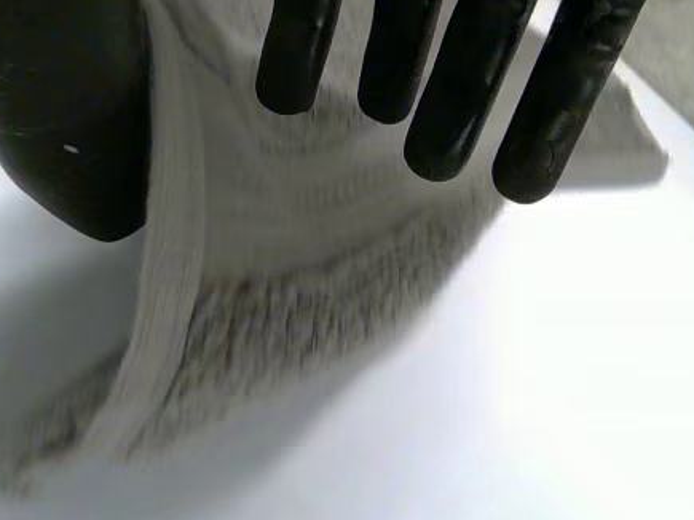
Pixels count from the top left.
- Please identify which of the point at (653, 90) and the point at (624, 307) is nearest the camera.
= point at (624, 307)
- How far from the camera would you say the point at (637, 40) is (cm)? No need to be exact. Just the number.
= 55
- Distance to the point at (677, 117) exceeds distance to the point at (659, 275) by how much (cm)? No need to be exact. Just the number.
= 15
